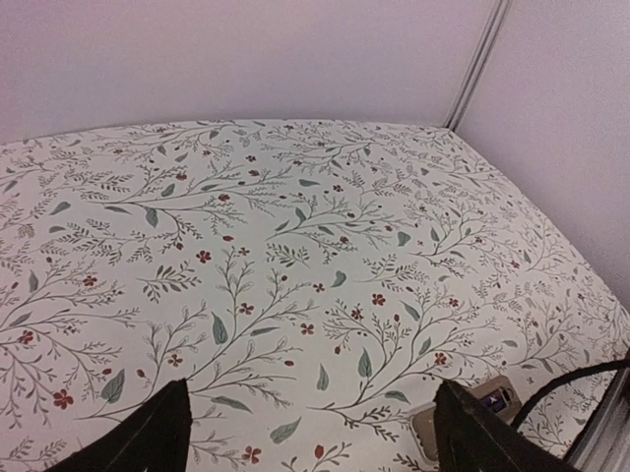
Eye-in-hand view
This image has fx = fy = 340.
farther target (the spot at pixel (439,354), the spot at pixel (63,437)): spot at pixel (439,354)
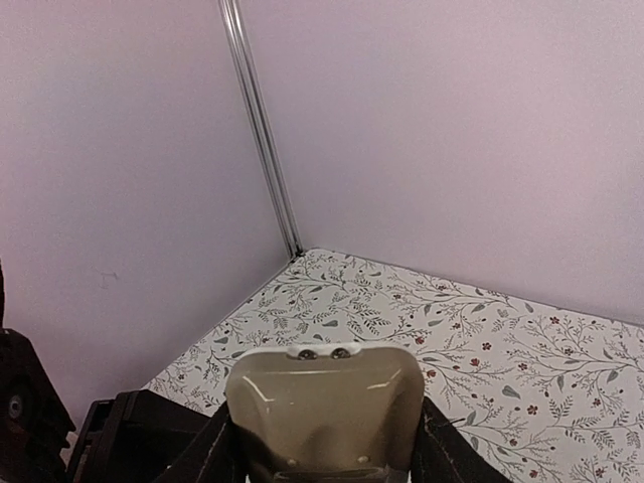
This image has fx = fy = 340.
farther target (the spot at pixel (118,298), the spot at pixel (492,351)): spot at pixel (118,298)
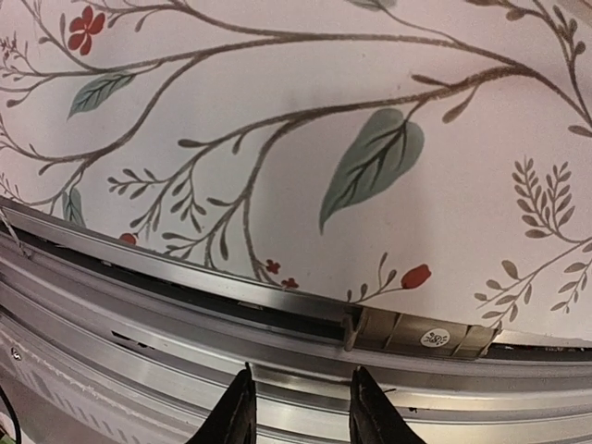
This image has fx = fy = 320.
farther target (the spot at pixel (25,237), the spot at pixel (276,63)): spot at pixel (25,237)
